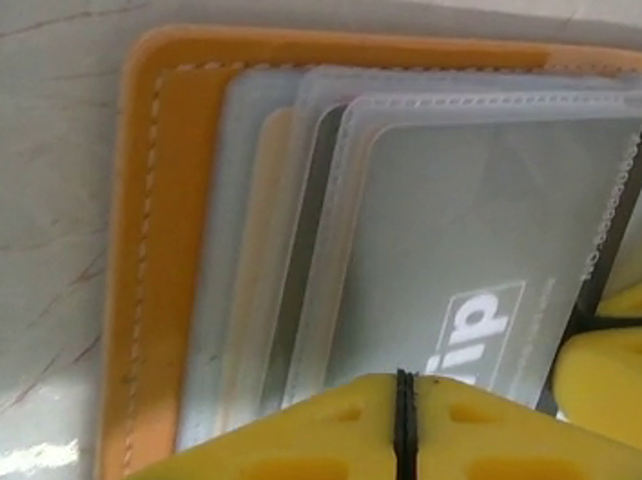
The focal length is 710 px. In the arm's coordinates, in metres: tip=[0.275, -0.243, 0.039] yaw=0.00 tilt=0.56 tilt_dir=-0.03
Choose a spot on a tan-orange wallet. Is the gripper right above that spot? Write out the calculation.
Tan-orange wallet: pixel (180, 67)
Where the gripper would land: (365, 360)
Error right in the image ≈ -0.018 m
Error up in the image ≈ 0.046 m
Image right, in the arm's axes = (cos(yaw), sin(yaw)) = (cos(0.00), sin(0.00)) = (1.000, 0.000)
Image up, in the arm's axes = (-sin(yaw), cos(yaw)) = (0.000, 1.000)
Move = error right × image right + error up × image up = -0.018 × (1.000, 0.000) + 0.046 × (0.000, 1.000) = (-0.018, 0.046) m
New position = tip + move = (0.275, -0.243) + (-0.018, 0.046) = (0.257, -0.197) m
Distance to move = √((-0.018)² + 0.046²) = 0.049 m
Lined up (within 0.02 m)? 0.049 ≥ 0.02, so no
